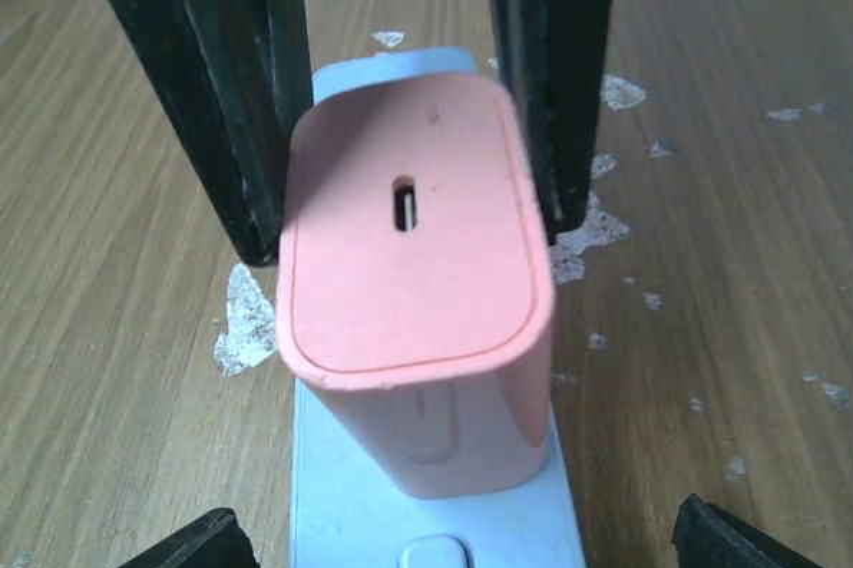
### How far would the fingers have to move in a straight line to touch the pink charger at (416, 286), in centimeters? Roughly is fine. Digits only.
6

